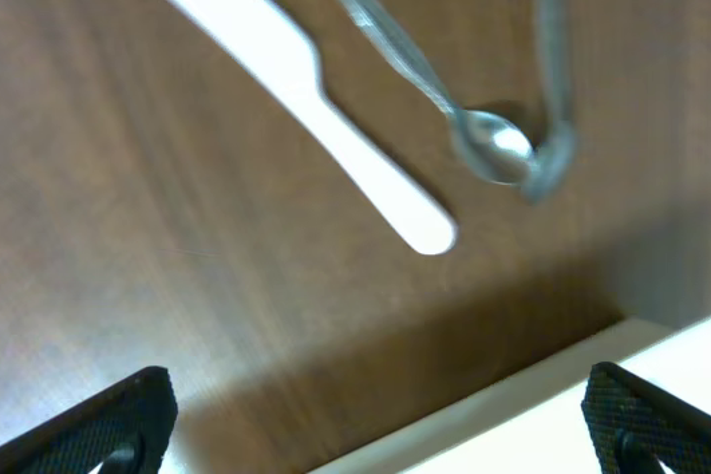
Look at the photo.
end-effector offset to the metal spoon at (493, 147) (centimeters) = right: 5.4, up: 1.7, forward: 13.6
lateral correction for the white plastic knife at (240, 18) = left
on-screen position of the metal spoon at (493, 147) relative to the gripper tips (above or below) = above
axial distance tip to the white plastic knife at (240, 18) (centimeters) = 10.8
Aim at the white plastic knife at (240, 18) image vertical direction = up
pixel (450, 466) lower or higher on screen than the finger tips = lower
